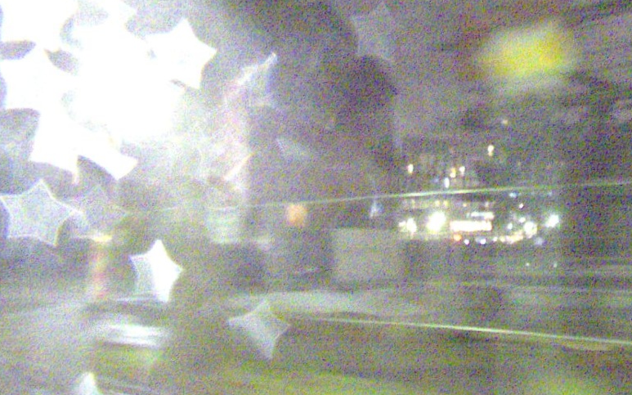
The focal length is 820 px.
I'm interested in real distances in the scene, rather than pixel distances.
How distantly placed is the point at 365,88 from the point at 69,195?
19.1 metres

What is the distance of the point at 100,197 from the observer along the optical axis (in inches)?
1844

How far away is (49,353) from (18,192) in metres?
26.7

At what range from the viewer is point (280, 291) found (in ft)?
43.5

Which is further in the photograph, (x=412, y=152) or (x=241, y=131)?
(x=412, y=152)

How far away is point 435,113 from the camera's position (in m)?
21.6

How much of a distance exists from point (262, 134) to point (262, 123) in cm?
45

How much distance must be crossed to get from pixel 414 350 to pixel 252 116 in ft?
90.1

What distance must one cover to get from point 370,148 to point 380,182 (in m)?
1.83

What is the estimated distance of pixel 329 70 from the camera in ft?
132

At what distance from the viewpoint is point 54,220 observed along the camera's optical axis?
36.6m

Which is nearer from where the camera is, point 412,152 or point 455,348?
point 455,348

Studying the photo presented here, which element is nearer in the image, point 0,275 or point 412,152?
point 0,275

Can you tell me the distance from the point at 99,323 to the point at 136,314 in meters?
1.52

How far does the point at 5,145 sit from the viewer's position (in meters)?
35.8

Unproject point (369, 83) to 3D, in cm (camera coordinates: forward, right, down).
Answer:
(4202, 287, -567)

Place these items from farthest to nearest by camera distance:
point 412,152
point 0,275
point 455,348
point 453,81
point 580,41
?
point 412,152 → point 0,275 → point 453,81 → point 455,348 → point 580,41

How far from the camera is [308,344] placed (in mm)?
11368

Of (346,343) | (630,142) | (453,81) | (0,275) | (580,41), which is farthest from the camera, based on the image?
(0,275)

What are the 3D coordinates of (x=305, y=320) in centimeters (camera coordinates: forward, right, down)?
(1271, -12, 185)

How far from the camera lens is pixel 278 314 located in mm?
12991

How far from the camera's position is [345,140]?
133ft

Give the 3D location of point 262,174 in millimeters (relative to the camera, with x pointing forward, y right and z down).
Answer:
(37209, -2236, -974)
